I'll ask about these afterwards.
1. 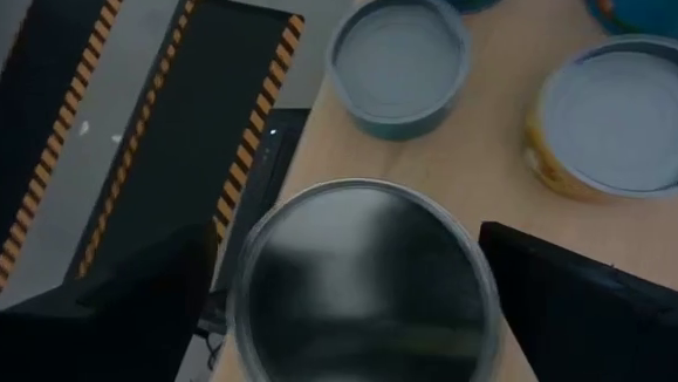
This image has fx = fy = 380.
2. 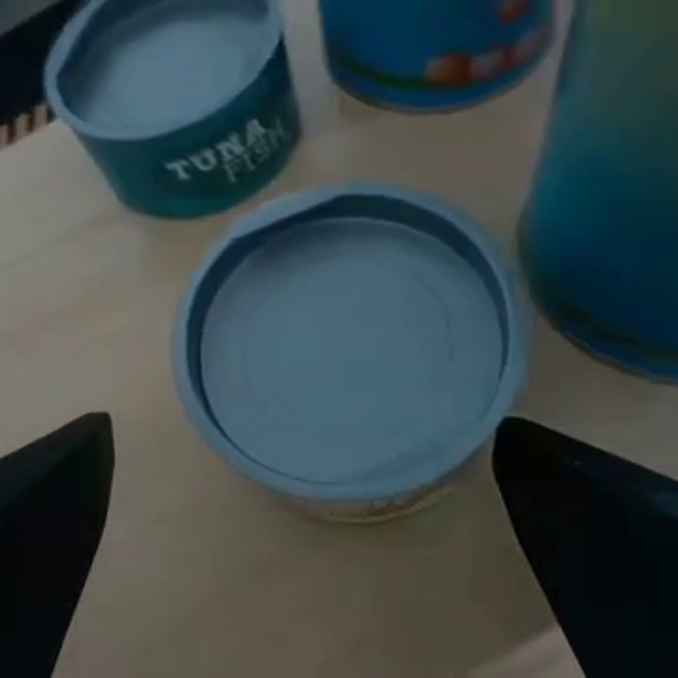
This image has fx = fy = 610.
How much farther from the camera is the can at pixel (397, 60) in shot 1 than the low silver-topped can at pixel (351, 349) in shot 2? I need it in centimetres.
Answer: 6.4
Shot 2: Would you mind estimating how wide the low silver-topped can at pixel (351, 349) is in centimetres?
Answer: 6.2
